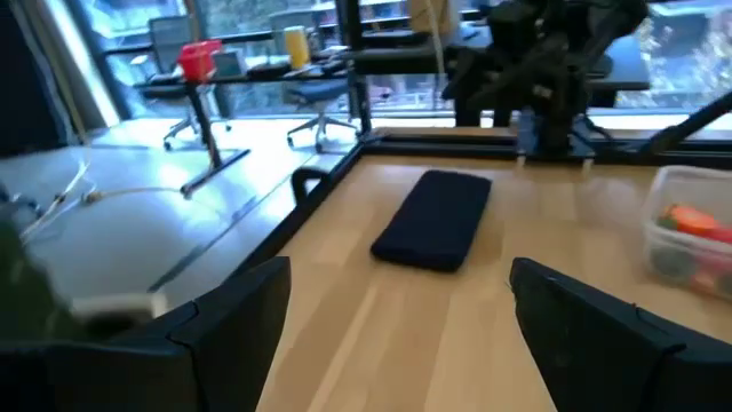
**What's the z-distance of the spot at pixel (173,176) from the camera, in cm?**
292.8

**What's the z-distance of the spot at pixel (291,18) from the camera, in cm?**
280.7

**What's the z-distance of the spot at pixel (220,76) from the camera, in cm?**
216.2

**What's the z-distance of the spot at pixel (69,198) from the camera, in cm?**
284.7

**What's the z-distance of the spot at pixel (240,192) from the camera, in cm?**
258.6

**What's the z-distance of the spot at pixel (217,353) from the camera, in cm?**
6.6

